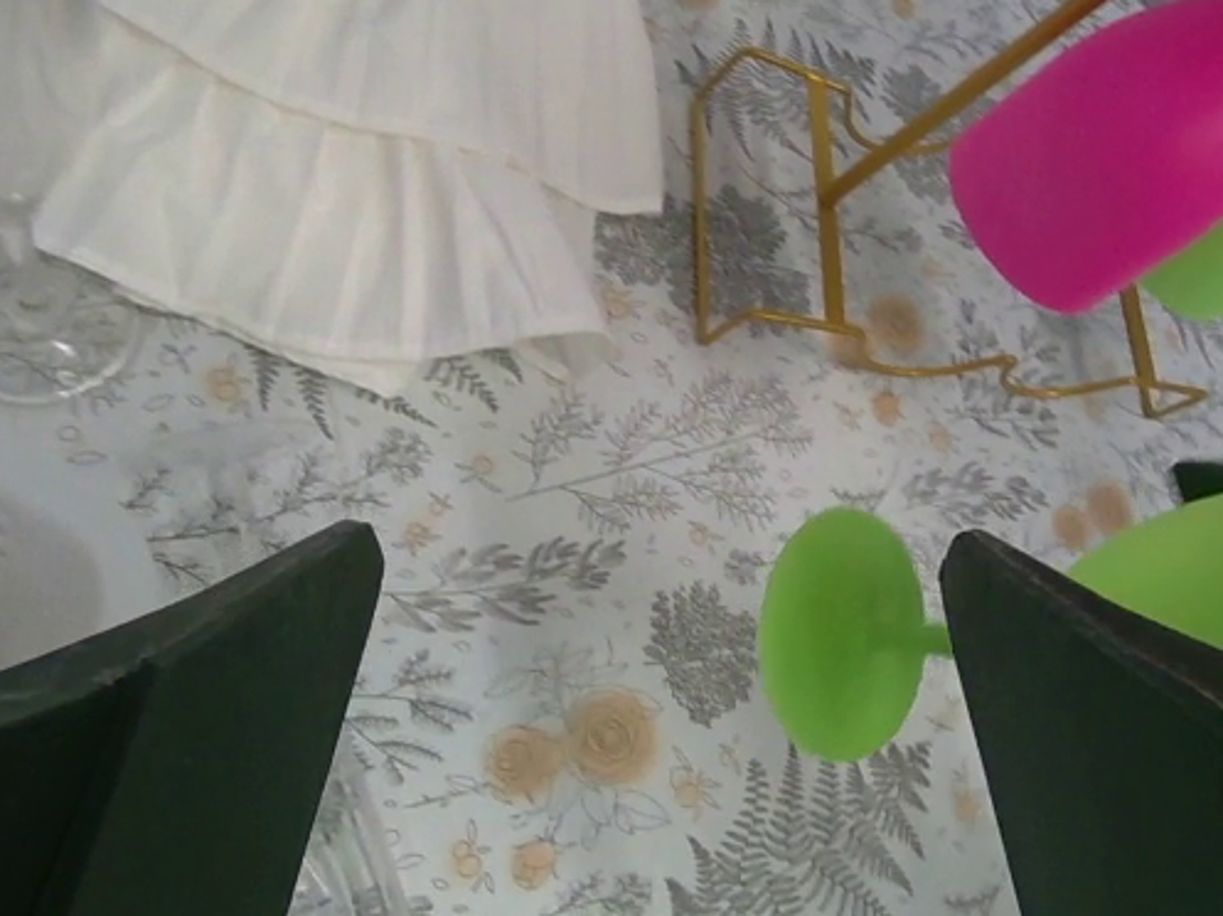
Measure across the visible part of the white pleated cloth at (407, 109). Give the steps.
Real size ≈ 24.6 cm
Edge pixels: (104, 109), (655, 109)
Size in pixels = 655 - 104 = 551 px
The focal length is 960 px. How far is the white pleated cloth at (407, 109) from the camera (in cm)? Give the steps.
Depth = focal length × real size / size in pixels = 960 × 24.6 / 551 = 42.9 cm
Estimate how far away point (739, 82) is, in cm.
55.9
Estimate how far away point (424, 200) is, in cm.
39.4
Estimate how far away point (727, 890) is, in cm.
40.5
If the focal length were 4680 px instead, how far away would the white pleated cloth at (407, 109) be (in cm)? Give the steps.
Depth = focal length × real size / size in pixels = 4680 × 24.6 / 551 = 208.9 cm
